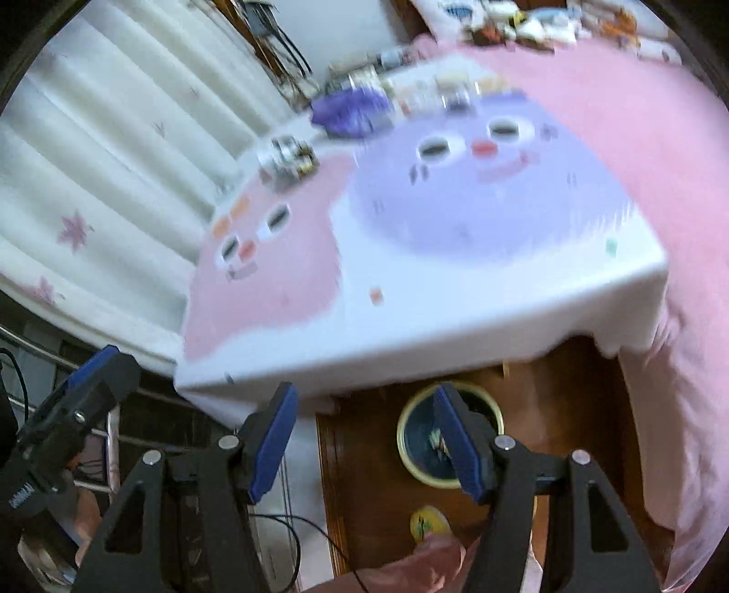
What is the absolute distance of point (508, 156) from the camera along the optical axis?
9.87 inches

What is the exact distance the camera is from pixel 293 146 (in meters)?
0.366

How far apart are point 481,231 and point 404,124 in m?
0.248

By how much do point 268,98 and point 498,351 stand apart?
44.61 inches

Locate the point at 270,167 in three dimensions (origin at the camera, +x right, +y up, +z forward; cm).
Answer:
(-17.3, 26.3, 43.4)

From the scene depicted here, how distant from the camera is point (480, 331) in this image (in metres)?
0.216

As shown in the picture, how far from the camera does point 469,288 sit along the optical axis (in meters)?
0.221

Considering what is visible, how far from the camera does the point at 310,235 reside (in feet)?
1.105

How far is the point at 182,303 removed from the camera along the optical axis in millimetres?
443

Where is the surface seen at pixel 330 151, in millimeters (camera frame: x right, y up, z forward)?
(-60, 272, 409)

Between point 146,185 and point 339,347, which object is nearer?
point 339,347

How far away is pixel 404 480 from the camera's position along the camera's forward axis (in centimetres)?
75.5

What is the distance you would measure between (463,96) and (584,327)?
381 millimetres

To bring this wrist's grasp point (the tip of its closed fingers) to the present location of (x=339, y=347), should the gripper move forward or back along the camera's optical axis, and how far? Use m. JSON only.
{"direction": "forward", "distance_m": 0.128}

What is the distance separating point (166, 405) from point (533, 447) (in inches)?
38.47

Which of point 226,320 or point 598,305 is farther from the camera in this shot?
point 226,320

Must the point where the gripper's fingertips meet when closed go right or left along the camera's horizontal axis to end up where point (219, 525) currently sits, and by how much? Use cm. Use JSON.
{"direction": "left", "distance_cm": 3.5}

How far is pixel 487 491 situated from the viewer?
60 mm

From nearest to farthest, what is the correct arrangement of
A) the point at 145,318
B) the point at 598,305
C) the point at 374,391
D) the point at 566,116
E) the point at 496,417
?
the point at 598,305 → the point at 566,116 → the point at 145,318 → the point at 496,417 → the point at 374,391

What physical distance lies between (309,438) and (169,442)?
44.6 cm

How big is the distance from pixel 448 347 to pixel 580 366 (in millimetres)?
718

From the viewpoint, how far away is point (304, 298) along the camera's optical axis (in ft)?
0.985

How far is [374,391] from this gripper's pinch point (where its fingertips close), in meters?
0.808

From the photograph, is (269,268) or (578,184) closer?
(578,184)

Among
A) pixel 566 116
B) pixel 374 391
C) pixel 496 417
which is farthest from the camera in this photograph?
pixel 374 391

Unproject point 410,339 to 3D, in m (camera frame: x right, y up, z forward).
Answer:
(0.037, -0.021, 0.231)

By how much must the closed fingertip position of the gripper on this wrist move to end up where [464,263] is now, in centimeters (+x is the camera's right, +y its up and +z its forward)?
(8.5, 8.0, 10.3)
